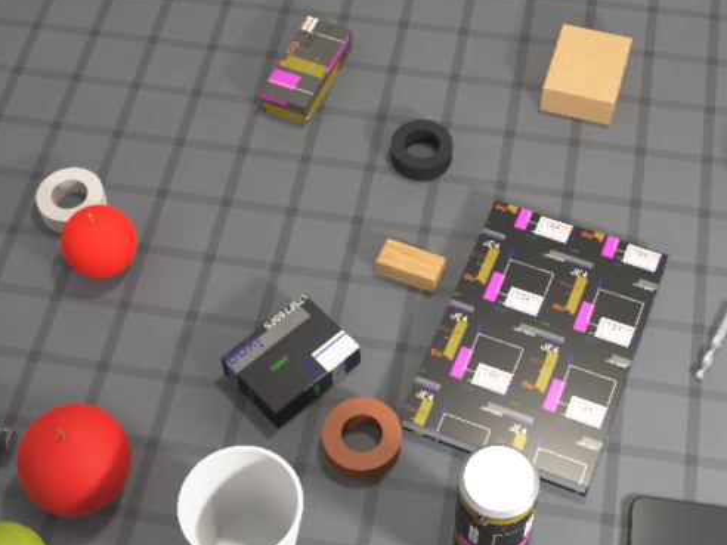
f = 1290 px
The photo places the surface at 562,330 at a depth of 103.7 centimetres.
A straight line from the box at pixel 585,74 to the surface at 445,355 would be 31.2 centimetres long.
Of the two, the surface at 308,383 and the box at pixel 585,74, the farther is the box at pixel 585,74.
The surface at 2,523 is at a depth of 92.6 centimetres.
When the surface at 222,536 and the surface at 204,49 are compared by distance to the camera, the closer is the surface at 222,536.
